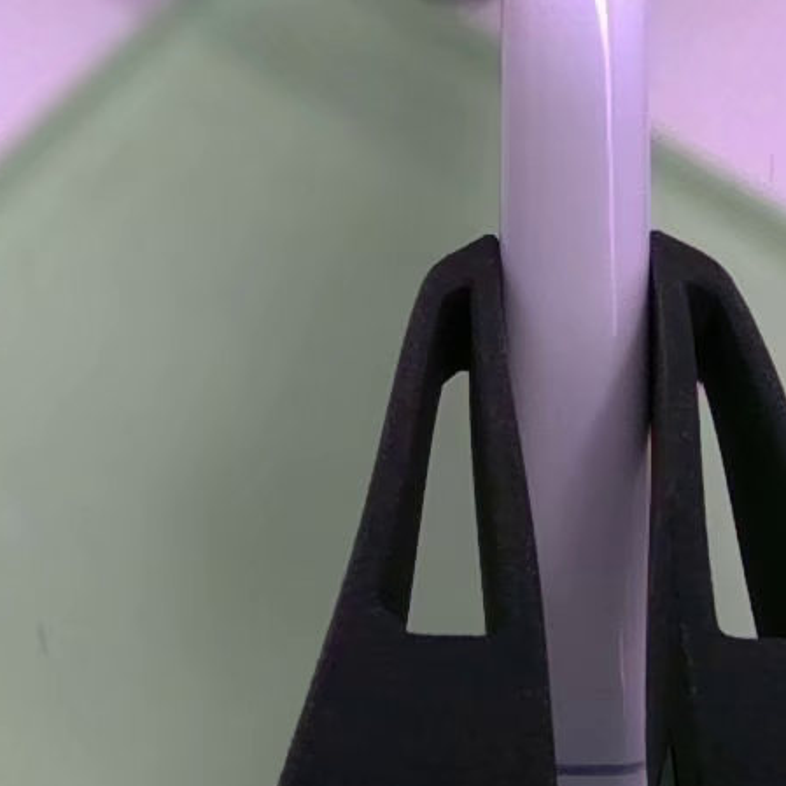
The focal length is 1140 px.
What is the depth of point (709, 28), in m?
0.32
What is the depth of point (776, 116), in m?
0.30
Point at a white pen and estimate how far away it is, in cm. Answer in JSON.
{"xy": [575, 216], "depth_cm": 11.7}
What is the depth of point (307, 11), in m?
0.31
